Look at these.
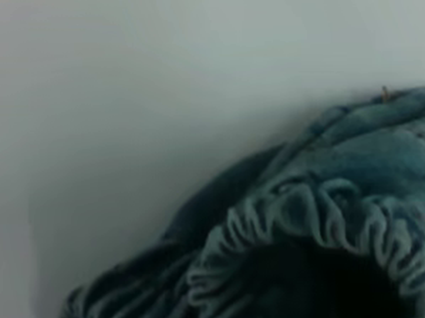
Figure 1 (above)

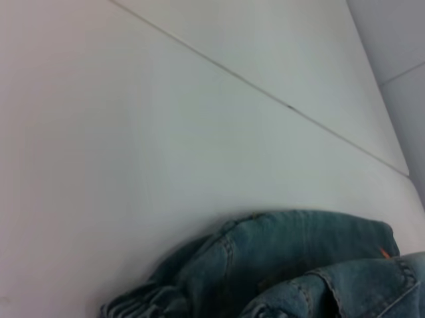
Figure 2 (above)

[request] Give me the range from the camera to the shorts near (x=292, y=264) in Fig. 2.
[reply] Roughly 35.1 cm.
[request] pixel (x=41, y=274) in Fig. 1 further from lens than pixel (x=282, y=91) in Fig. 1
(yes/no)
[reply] no
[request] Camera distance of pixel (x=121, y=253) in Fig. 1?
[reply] Somewhere near 22.5 cm.
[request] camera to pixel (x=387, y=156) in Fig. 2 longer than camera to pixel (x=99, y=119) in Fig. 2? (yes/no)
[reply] yes
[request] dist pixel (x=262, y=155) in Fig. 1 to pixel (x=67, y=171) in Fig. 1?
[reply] Around 7.0 cm, point to point.
